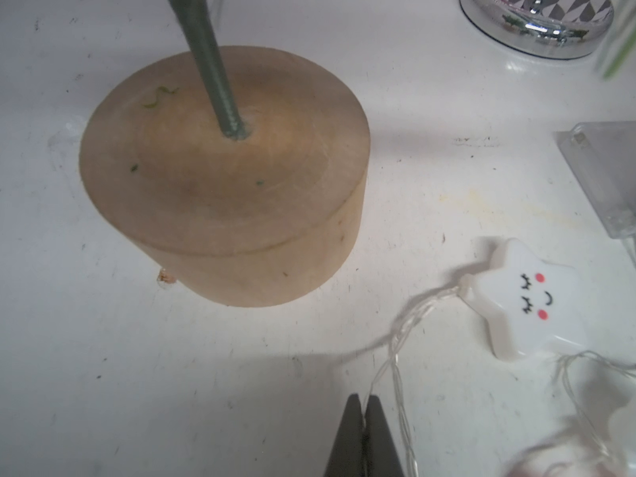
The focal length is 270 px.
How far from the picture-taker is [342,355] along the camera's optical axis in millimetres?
126

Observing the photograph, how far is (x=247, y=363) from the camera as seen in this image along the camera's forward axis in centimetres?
12.5

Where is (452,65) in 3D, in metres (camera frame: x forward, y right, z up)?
(0.244, 0.126, 0.152)

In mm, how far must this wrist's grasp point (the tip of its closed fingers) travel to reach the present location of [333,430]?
33

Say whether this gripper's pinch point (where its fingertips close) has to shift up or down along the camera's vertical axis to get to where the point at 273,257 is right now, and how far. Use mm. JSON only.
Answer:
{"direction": "up", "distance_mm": 46}

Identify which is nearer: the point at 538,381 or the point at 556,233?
the point at 538,381

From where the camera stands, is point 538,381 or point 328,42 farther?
point 328,42

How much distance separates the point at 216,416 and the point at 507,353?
136mm

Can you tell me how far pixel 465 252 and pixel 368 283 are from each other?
6.2cm

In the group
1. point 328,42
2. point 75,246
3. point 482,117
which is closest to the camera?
point 75,246

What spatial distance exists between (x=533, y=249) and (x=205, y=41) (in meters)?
0.190

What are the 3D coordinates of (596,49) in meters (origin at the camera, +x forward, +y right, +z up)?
(0.264, 0.297, 0.189)

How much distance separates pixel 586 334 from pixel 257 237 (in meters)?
0.164

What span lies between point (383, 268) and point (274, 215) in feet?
0.248

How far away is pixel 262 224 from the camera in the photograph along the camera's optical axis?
94mm

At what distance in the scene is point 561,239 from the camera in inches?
6.15

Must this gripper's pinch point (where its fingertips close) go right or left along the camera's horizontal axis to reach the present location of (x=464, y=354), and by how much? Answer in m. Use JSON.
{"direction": "right", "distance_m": 0.065}

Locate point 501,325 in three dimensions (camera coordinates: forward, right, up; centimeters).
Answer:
(12.5, 9.1, -4.1)

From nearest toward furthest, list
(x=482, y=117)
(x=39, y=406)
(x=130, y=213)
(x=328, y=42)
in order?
(x=130, y=213) → (x=39, y=406) → (x=482, y=117) → (x=328, y=42)

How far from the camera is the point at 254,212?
95 millimetres

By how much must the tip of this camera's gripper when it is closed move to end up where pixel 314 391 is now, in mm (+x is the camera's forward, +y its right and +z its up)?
(26, -9, -13)

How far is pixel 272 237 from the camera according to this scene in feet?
0.302

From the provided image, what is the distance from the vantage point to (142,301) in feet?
0.441

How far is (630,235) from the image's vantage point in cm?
15.6

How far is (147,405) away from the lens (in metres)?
0.117

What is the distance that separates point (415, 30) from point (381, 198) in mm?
214

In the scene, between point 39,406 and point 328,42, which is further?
point 328,42
